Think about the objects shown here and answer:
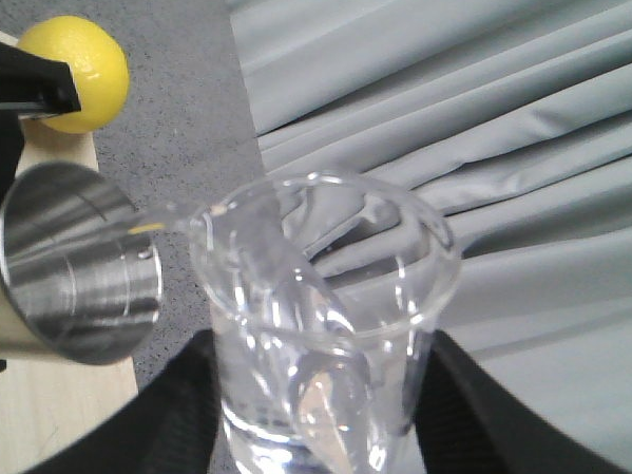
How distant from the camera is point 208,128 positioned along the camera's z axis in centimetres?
59.2

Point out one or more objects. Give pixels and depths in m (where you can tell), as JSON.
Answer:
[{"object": "grey curtain", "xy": [491, 144], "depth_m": 0.587}, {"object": "clear glass beaker", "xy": [322, 303]}, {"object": "jigger", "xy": [74, 264], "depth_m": 0.137}]

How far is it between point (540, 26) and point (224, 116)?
39.5cm

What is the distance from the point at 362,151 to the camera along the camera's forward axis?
0.65 meters

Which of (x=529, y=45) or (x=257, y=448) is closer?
(x=257, y=448)

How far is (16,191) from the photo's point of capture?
119mm

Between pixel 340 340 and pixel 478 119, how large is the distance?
587 mm

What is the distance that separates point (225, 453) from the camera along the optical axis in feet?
1.50

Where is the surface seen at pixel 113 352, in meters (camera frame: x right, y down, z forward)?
(-0.048, 0.027, 0.126)

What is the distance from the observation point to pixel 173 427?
0.08 metres

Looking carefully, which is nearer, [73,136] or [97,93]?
[97,93]

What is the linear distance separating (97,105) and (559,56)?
0.49 meters

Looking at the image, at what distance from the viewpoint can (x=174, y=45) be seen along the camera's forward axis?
571 millimetres

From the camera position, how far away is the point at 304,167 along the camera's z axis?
67.8 cm

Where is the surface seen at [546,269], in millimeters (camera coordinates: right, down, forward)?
(255, 36, 571)

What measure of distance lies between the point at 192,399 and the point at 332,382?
0.03 metres

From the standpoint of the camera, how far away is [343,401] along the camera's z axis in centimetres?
7.8

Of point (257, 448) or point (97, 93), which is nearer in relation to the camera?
point (257, 448)
